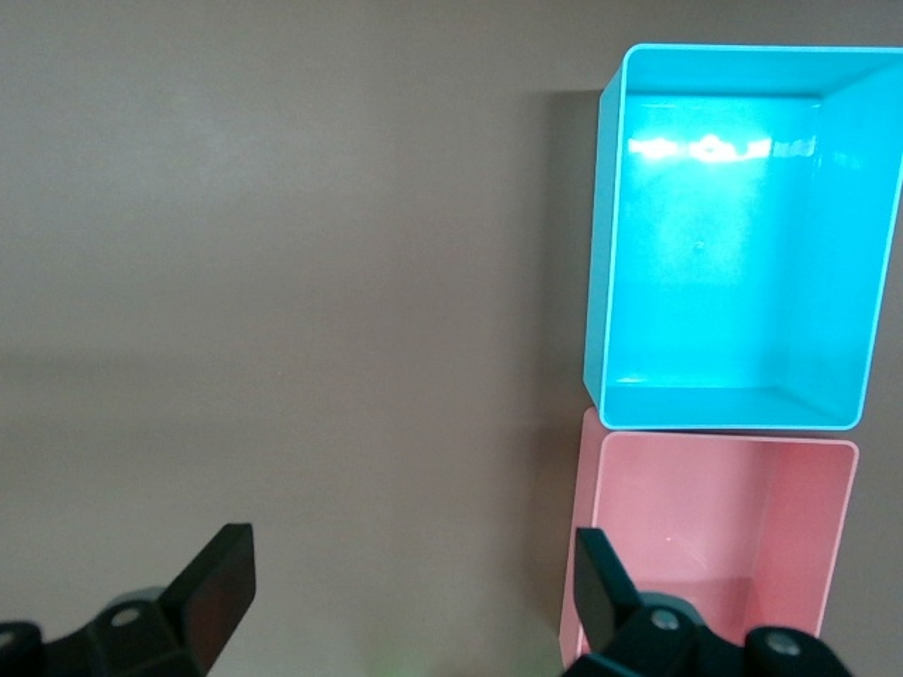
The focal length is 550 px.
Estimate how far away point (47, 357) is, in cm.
57.1
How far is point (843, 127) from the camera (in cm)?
50.8
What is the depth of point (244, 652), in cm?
64.9
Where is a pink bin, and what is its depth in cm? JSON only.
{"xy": [725, 522], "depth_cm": 62.2}
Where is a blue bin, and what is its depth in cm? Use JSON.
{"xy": [748, 162], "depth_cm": 54.4}
